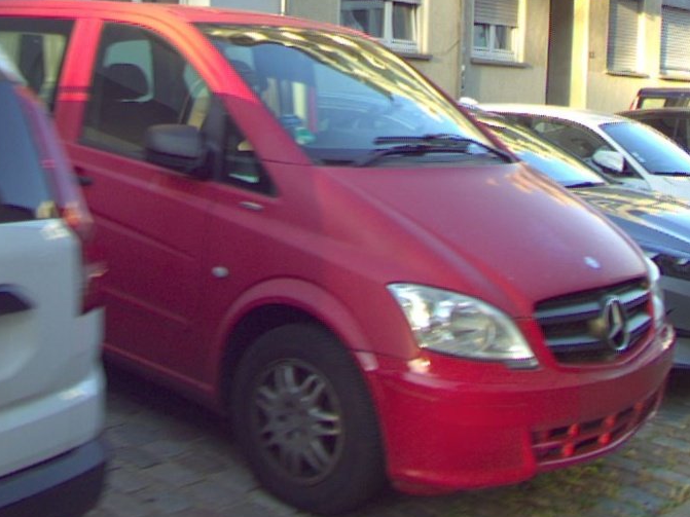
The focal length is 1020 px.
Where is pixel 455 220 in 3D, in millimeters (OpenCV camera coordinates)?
(380, -137, 3847)

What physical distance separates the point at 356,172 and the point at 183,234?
30.6 inches

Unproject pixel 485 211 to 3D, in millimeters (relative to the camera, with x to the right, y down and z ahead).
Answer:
(506, -177, 3985)

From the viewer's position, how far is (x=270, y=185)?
3.94 m

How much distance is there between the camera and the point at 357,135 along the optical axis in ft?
13.7

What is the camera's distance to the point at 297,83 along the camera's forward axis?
5.74 metres

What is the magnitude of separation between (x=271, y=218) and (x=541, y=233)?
3.28 ft

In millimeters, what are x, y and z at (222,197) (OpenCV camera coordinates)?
(-486, -229, 4071)

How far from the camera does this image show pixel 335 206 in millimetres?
3795

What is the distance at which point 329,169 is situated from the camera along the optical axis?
3884 millimetres

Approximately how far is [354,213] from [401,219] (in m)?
0.17

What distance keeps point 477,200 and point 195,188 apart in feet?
3.59

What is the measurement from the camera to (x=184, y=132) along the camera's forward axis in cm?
402

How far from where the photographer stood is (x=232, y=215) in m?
4.01

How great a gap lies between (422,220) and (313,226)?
390mm

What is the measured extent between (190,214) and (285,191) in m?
0.47

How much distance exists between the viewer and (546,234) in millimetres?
4062

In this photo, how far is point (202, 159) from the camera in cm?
402
